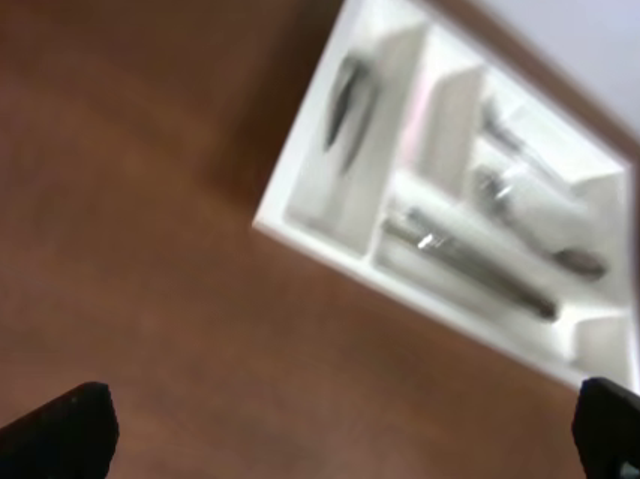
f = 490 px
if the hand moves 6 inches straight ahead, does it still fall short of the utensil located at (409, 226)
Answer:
Yes.
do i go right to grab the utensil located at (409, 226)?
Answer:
Yes.
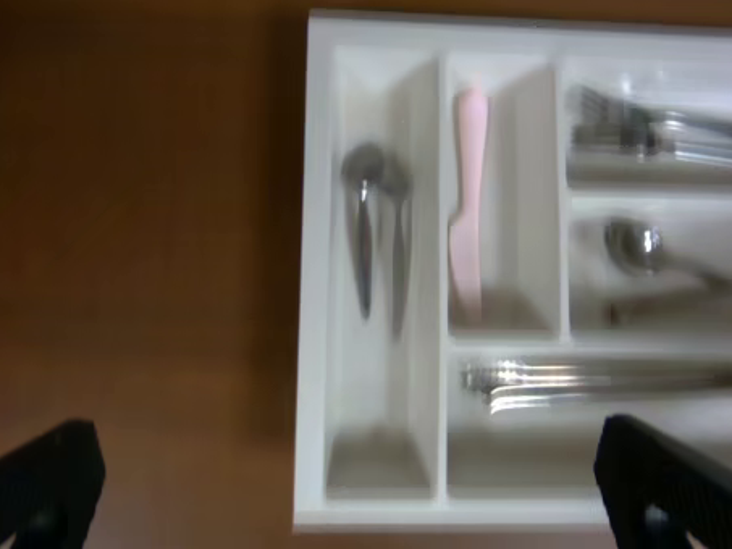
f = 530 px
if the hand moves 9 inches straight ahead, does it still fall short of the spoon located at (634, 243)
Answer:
Yes.
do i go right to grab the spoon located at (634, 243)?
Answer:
Yes.
